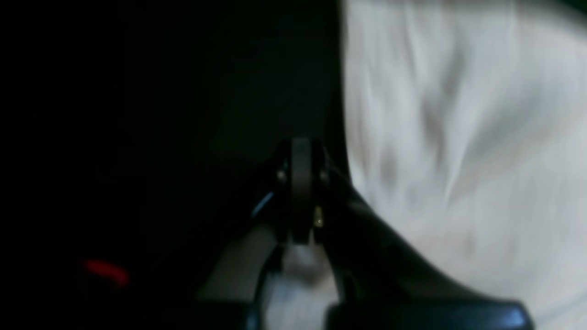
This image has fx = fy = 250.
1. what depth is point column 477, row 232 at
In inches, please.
6.7 inches
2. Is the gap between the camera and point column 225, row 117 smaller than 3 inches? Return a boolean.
false
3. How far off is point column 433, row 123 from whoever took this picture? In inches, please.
6.6 inches
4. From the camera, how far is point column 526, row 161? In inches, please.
6.6 inches
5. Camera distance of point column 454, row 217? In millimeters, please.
171 millimeters
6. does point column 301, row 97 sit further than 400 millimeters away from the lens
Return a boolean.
false
